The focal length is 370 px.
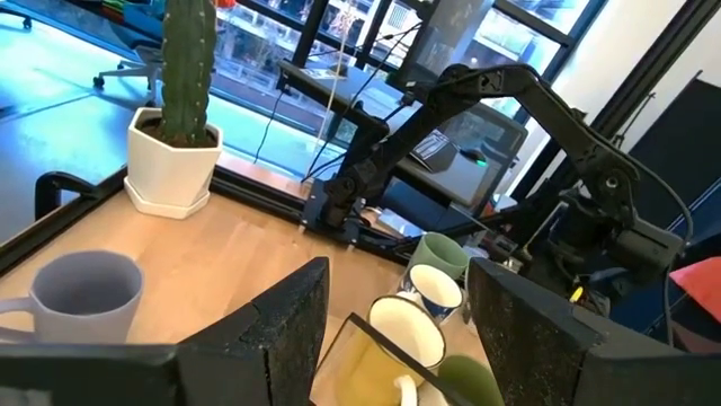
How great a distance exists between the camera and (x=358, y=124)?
3.708 ft

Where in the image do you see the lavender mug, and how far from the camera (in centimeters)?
(85, 296), 37.9 centimeters

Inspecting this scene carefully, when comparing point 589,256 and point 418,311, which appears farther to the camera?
point 589,256

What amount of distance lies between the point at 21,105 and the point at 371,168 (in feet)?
8.207

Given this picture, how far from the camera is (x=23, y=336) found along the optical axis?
37.2 centimetres

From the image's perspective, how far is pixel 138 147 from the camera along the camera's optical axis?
54.0 centimetres

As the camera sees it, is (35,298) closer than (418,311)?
Yes

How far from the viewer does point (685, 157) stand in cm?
248.9

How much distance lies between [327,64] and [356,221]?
2.673 feet

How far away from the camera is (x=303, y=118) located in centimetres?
340.7

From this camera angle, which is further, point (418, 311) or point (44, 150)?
point (44, 150)

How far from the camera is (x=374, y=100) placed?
1.226 meters

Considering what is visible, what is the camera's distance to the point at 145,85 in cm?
296.0

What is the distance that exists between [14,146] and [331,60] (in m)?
1.667

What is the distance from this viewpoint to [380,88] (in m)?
1.356

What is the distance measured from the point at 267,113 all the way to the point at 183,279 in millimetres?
3100

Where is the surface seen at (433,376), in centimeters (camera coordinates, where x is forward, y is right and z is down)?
(32.7, 6.2, 15.3)

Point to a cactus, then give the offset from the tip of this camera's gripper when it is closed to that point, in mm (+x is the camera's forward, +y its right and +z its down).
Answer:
[188,79], offset (409, -261, -201)

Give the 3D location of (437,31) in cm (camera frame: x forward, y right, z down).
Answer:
(101.8, 20.7, -49.2)
